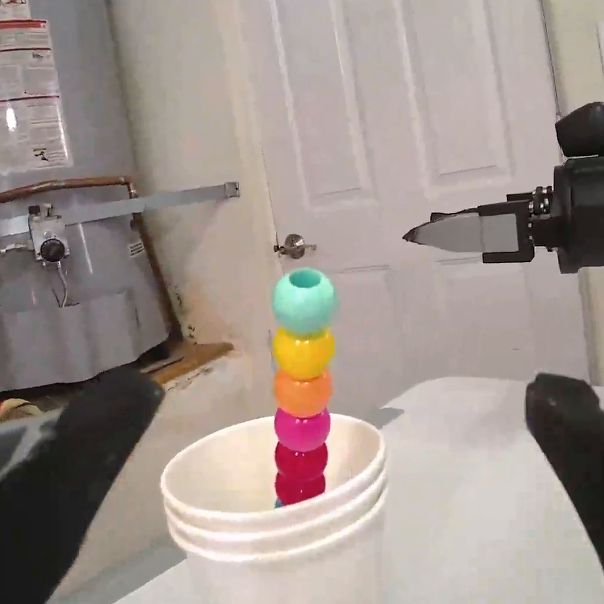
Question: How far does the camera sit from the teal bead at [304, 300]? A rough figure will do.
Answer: 14 centimetres

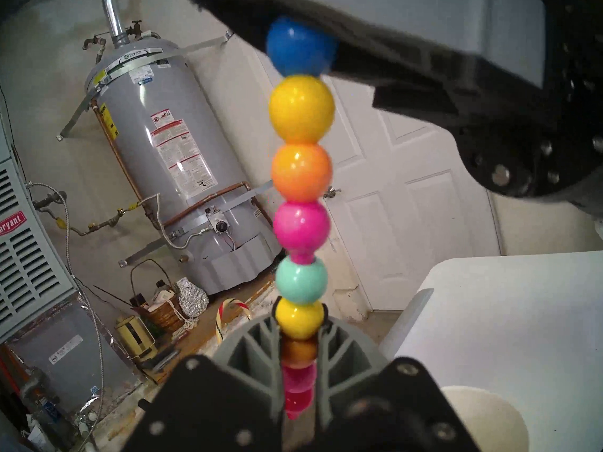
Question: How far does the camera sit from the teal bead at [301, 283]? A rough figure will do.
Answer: 10 centimetres

